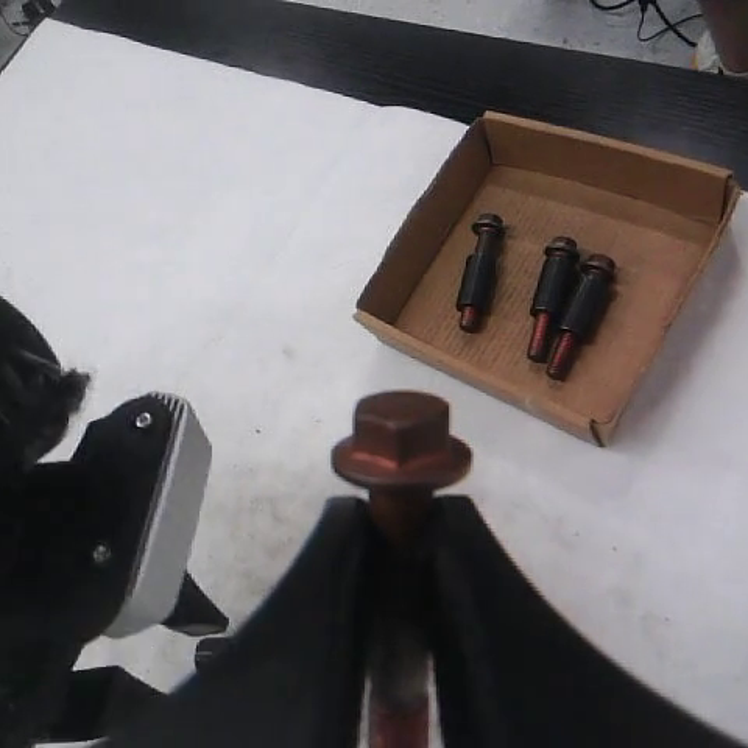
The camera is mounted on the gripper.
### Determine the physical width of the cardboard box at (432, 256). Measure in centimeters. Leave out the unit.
16.0

